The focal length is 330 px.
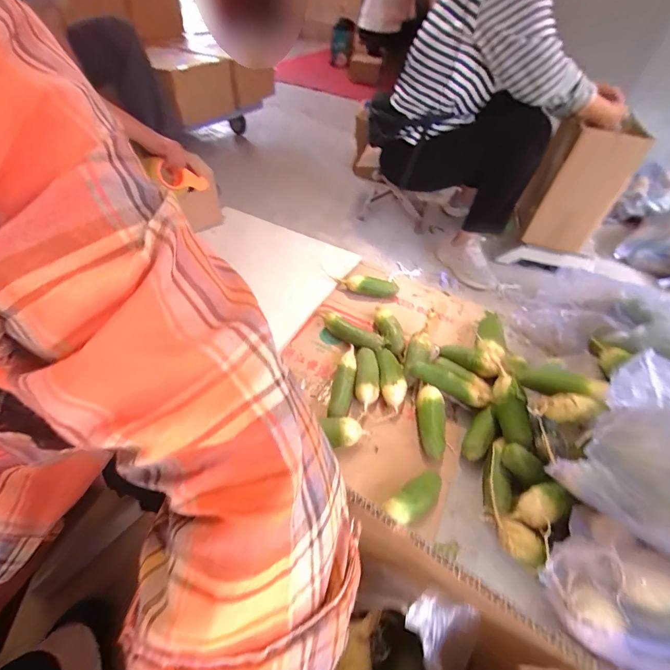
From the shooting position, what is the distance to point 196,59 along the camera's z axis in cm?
162.0

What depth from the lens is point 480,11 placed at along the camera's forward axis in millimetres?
895

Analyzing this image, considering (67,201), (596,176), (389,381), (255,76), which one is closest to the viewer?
(67,201)

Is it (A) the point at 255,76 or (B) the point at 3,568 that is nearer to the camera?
(B) the point at 3,568

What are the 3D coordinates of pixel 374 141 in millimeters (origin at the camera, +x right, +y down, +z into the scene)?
(140, -673, 1167)

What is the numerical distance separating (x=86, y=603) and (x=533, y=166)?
4.828 ft

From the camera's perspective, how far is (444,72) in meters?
0.97

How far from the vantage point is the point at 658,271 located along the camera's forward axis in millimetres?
1407

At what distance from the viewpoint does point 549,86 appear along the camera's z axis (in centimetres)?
93.6

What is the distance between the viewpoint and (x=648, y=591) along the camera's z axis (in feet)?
1.36

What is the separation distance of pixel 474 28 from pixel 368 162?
470 millimetres

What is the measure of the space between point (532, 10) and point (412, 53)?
0.32m

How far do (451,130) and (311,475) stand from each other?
1267 mm

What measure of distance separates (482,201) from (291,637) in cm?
152.3

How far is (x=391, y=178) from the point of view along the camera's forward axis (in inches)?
47.99

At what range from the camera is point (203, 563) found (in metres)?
0.12

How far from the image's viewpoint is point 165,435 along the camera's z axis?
0.12 metres

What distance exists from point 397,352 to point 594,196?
951mm

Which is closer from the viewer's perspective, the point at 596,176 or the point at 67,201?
the point at 67,201

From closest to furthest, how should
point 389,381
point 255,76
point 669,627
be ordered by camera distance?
point 669,627
point 389,381
point 255,76

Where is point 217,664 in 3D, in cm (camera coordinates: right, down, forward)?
(-4.3, 12.2, 12.2)

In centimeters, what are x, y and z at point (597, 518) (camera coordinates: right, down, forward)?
(40.2, 28.1, 50.2)

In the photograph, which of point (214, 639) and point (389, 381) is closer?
point (214, 639)
